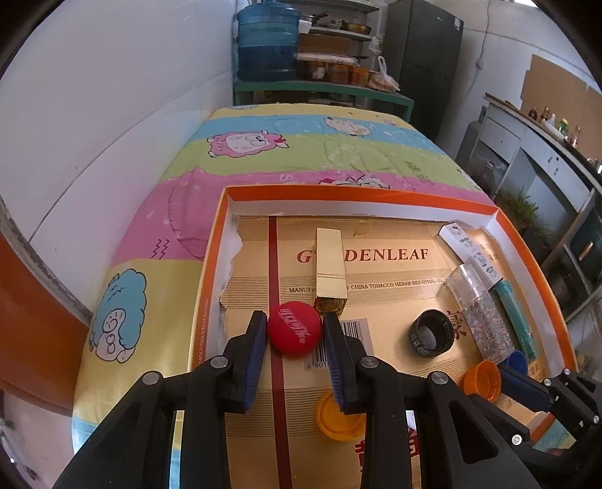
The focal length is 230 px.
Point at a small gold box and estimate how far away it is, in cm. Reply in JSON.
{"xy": [331, 279], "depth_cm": 13.2}
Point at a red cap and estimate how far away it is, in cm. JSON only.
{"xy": [295, 325], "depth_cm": 11.7}
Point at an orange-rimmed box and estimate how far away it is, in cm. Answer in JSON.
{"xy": [274, 447], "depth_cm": 8.8}
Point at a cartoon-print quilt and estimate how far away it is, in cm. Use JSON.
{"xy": [141, 330], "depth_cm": 12.3}
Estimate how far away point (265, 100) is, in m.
1.424
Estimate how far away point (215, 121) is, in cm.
39.1
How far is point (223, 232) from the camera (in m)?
0.157
